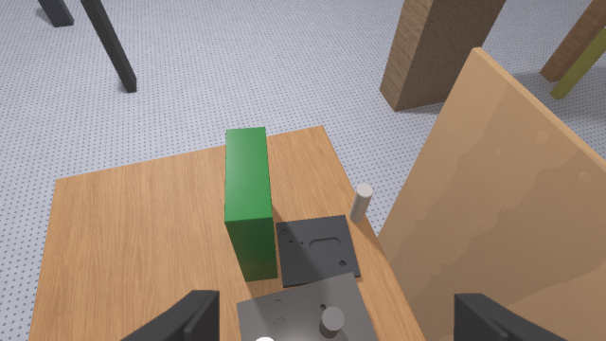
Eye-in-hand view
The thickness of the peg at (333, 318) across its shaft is 2.7cm.
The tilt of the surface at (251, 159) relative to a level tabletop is 0°.
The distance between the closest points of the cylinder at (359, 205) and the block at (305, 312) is 11.1cm.
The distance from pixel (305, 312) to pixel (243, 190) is 19.8cm.
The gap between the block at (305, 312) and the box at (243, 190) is 3.6cm.
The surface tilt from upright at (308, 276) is 90°.
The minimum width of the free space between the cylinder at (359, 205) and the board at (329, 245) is 0.8cm.
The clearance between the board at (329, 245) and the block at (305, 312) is 0.6cm.
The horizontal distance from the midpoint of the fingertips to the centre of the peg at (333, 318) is 7.0cm.
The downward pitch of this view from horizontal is 53°.
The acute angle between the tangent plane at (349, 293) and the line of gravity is 90°.
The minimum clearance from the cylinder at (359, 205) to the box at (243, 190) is 13.9cm.
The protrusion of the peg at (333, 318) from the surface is 5.3cm.
